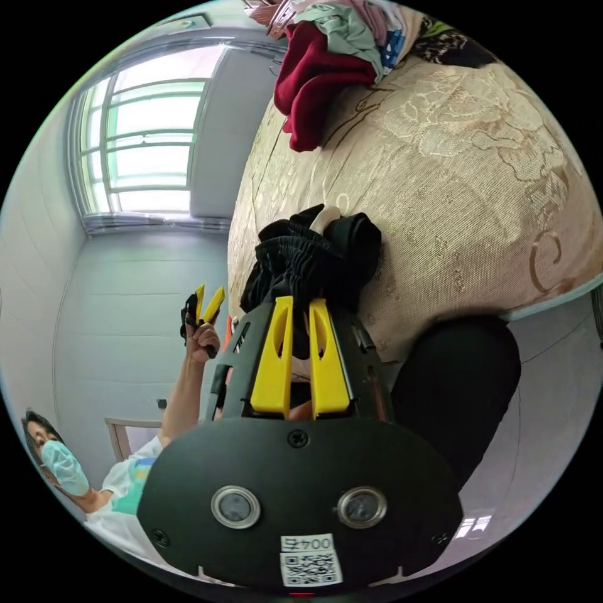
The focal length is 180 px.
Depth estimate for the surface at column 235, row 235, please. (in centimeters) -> That's 184.3 centimeters.
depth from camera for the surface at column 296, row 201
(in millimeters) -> Close to 560 millimeters.
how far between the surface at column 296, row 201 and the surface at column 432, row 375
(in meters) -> Somewhere around 0.624 meters.
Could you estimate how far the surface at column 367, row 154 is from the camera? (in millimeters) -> About 269 millimeters from the camera.
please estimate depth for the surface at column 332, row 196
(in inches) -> It's roughly 15.1 inches from the lens.
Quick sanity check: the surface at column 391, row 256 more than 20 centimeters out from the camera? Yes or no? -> yes
